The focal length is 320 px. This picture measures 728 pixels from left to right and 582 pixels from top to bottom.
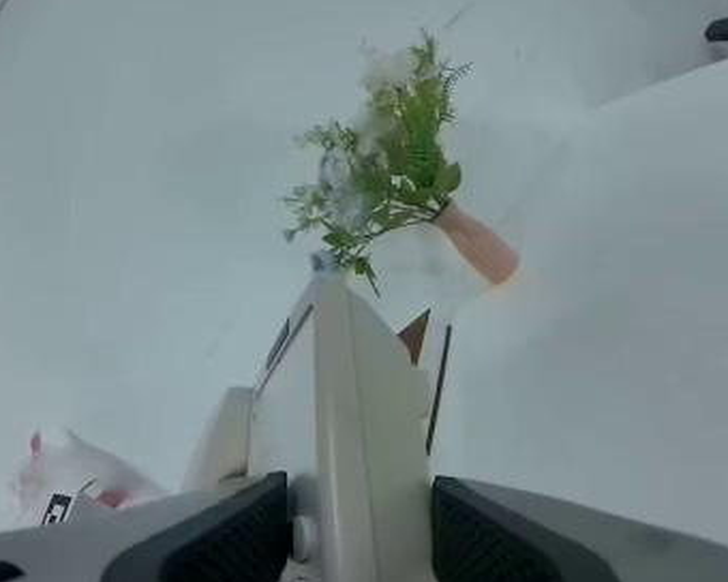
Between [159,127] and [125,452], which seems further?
[125,452]

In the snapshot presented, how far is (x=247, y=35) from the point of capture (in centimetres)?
50.8

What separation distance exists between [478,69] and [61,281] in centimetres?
97.0

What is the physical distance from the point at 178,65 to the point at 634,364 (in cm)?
79.8

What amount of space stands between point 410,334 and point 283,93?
0.474 metres

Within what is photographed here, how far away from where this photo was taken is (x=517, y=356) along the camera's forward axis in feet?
1.034

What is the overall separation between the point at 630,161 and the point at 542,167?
240mm

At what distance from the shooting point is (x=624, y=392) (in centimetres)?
18.5

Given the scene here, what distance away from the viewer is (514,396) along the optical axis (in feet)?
0.916

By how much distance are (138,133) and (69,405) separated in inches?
27.13

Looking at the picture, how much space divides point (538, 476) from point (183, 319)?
0.642 metres

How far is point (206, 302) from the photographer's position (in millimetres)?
595

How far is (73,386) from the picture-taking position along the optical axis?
0.620 metres

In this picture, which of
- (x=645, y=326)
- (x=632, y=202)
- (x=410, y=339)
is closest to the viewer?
(x=645, y=326)

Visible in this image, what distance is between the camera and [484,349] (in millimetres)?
374

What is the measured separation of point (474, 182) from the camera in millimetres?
569

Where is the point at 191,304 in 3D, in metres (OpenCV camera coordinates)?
(-0.340, 0.023, 0.594)

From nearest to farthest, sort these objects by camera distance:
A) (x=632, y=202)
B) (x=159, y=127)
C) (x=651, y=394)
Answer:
(x=651, y=394)
(x=632, y=202)
(x=159, y=127)

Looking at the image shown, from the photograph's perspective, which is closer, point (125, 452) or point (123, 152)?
point (123, 152)

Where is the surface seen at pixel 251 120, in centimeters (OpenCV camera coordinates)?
(-19.9, -30.9, 53.8)

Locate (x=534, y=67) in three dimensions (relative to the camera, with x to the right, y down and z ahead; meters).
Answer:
(0.325, -0.438, 0.529)

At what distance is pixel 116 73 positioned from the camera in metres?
0.504

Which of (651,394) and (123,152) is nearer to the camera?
(651,394)
